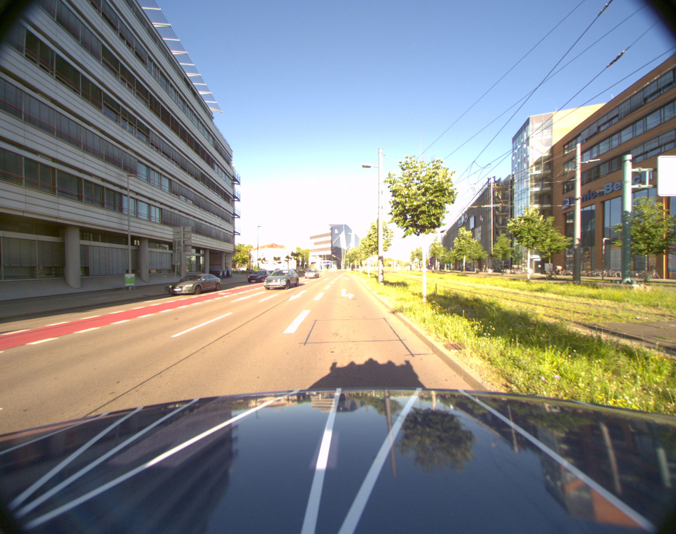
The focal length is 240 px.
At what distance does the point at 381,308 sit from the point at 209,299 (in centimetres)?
1059

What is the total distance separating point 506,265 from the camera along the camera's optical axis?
58571 mm

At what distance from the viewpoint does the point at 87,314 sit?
33.7 feet

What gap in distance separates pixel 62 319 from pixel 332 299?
10917 mm

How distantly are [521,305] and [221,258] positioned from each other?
45.0 metres

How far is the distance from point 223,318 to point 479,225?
7805 cm

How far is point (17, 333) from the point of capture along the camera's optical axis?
7180 millimetres

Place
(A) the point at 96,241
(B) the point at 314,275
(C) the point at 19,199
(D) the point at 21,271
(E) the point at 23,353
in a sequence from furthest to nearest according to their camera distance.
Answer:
(B) the point at 314,275 → (A) the point at 96,241 → (D) the point at 21,271 → (C) the point at 19,199 → (E) the point at 23,353

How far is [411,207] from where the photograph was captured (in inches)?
317

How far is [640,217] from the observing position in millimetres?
21396

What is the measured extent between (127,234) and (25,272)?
5.90 meters

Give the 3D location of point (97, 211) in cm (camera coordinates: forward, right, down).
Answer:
(1566, -1597, -384)

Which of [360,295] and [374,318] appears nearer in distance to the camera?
[374,318]

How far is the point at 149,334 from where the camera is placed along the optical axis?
657 cm

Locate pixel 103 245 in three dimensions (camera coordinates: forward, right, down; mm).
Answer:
(17232, -17149, -1778)

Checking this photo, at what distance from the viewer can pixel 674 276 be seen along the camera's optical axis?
2496 cm

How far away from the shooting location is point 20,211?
1160cm

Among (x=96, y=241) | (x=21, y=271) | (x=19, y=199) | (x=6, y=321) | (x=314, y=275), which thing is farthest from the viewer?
(x=314, y=275)

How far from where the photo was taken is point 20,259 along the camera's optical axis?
12.6m

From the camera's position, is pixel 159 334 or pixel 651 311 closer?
pixel 159 334

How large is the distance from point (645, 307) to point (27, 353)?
64.7 ft

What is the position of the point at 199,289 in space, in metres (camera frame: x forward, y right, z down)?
(16.30, -9.62, 1.38)

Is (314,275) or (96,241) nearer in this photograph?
(96,241)
